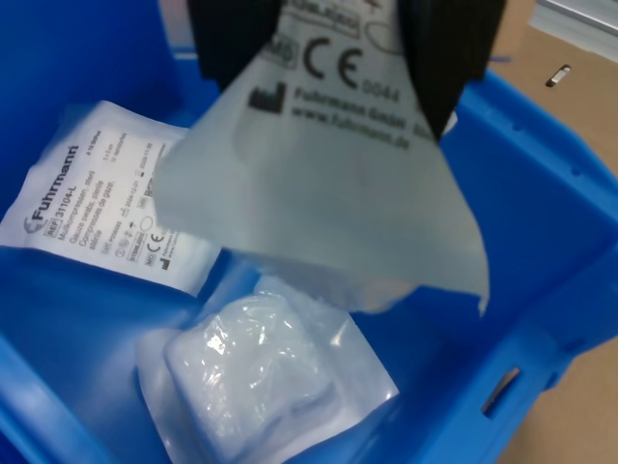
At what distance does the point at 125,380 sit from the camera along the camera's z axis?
231 mm

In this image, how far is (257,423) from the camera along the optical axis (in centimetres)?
19.9

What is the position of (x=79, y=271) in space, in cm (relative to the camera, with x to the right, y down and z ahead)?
(-9.7, 1.7, 25.1)

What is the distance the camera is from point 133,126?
25.0cm

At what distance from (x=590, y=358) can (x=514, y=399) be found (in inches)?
3.77

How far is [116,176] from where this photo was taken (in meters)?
0.237

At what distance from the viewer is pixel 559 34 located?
40.8 centimetres

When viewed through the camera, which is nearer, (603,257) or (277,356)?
(603,257)

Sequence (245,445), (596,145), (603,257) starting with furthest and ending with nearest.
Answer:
(596,145) → (245,445) → (603,257)

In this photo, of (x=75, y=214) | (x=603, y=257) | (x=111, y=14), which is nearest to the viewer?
(x=603, y=257)

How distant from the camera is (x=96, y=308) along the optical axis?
244mm

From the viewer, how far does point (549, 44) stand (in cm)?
39.9

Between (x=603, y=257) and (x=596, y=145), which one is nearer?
(x=603, y=257)

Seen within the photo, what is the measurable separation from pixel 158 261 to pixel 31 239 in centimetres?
4.7

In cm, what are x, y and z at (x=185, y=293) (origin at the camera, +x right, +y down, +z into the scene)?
(-5.2, 2.6, 24.9)

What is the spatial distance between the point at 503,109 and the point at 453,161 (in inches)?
0.98

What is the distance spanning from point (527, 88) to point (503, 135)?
22.1 centimetres

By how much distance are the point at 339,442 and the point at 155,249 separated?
0.099m

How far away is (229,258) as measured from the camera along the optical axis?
0.859 feet

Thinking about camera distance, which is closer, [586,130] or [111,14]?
[111,14]

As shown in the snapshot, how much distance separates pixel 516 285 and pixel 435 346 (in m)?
0.062

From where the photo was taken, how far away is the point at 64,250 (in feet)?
0.719

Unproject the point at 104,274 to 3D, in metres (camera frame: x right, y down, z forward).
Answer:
(-0.086, 0.018, 0.250)
